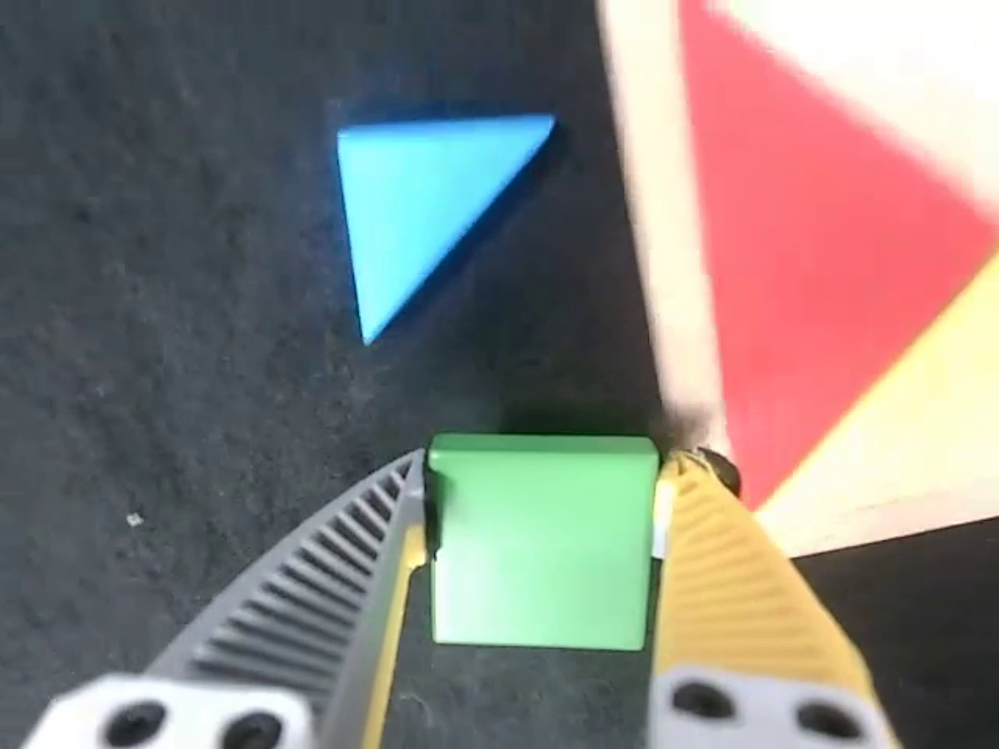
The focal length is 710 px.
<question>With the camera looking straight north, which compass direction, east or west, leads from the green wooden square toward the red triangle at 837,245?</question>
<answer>East</answer>
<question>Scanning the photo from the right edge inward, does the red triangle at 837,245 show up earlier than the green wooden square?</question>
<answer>Yes</answer>
